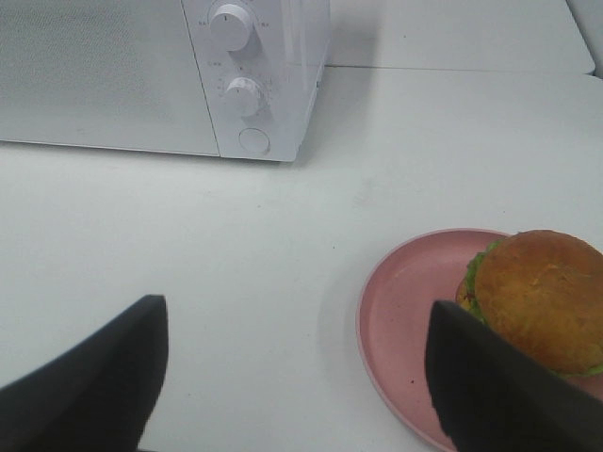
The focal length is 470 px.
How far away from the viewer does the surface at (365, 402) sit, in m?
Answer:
About 0.368 m
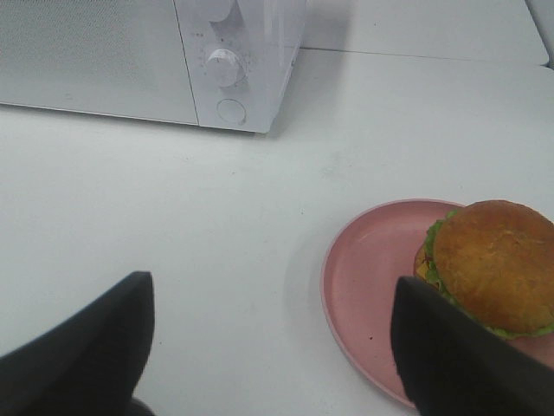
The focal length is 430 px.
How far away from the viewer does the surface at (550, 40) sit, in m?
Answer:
About 0.676 m
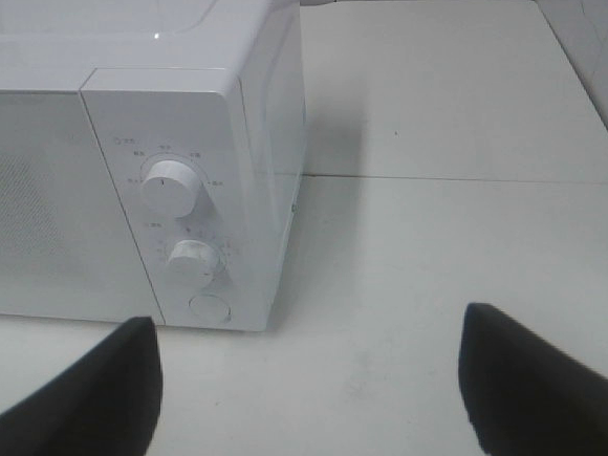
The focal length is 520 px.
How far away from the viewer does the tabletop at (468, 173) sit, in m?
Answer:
About 0.541 m
